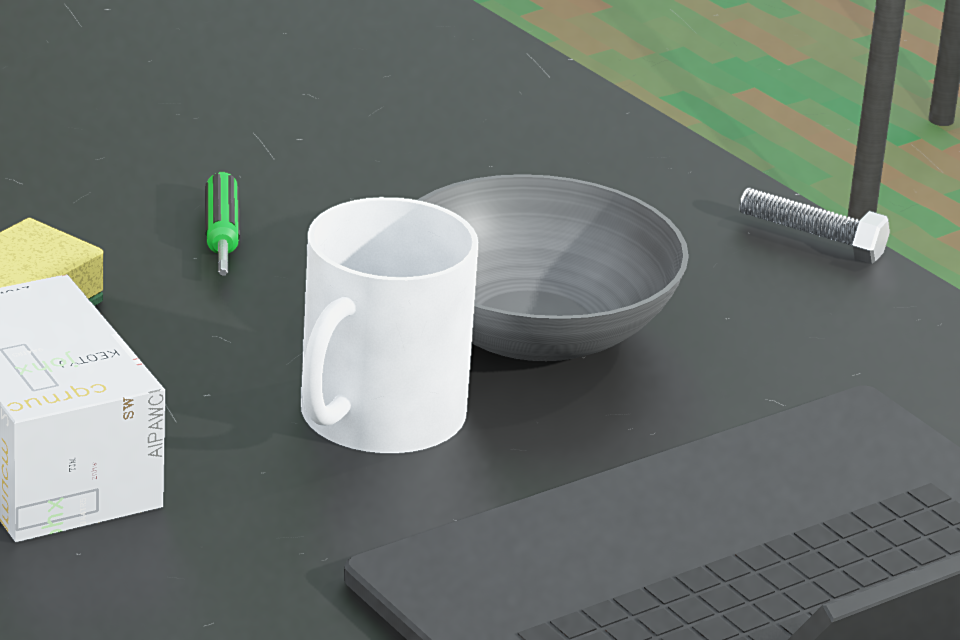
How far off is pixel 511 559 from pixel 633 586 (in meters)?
0.06

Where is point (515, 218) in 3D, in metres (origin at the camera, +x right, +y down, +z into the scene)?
(0.020, -0.058, 1.929)

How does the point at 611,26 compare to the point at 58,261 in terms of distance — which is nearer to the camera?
the point at 58,261

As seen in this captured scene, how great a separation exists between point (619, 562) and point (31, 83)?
61.9 cm

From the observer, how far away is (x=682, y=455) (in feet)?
5.77

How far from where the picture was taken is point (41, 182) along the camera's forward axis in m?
2.00

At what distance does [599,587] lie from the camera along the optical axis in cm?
164.9

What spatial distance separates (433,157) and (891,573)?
1.637 ft

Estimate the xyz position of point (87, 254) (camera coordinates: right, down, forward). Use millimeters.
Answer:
(-215, -36, 1857)

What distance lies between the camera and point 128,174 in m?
2.01

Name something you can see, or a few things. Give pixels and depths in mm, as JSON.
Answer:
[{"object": "box", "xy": [72, 415], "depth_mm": 1651}, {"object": "screwdriver", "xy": [222, 217], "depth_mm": 1935}]

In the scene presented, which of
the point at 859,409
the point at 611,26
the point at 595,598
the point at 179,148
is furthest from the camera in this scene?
the point at 611,26

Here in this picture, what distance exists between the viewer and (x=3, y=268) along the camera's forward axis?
1.84 metres

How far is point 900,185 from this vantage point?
3.54 meters

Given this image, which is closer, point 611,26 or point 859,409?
point 859,409

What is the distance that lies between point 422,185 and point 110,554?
431mm

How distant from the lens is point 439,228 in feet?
5.85

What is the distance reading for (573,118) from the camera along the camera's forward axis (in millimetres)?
2112
